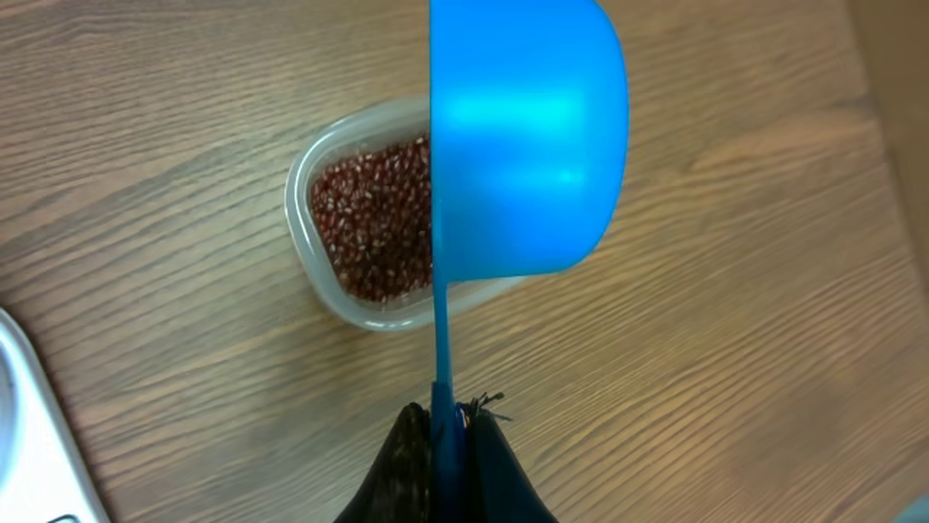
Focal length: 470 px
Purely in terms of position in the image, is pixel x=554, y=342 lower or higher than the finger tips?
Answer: higher
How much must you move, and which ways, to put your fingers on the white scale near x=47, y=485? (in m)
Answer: left by 0.216, down by 0.138, forward by 0.099
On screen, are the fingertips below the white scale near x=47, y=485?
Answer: no
